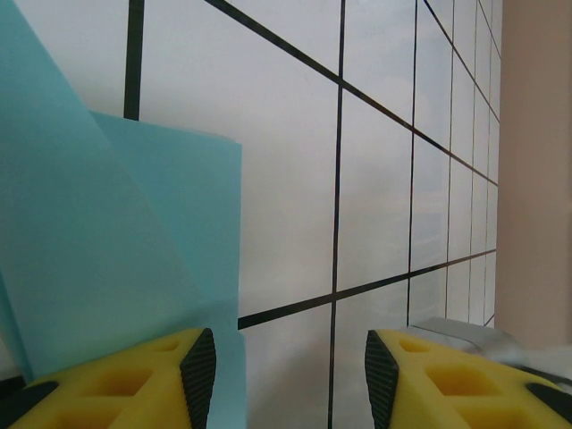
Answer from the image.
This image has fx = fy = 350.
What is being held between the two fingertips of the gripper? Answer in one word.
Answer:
Nothing
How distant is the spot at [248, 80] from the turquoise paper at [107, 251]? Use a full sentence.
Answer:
Taking depth into account, the turquoise paper at [107, 251] and the spot at [248, 80] are 7.0 cm apart.
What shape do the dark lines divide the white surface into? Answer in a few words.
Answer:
Four-sided, like squares or rectangles
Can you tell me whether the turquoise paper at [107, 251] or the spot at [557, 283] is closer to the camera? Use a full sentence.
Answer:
Comparing how far the turquoise paper at [107, 251] and the spot at [557, 283] are from the camera, the nearer is the turquoise paper at [107, 251].
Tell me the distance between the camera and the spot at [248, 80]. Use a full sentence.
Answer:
The distance from the camera to the spot at [248, 80] comes out to 11.7 cm.
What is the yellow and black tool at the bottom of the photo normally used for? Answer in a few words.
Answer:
Picking up and holding things
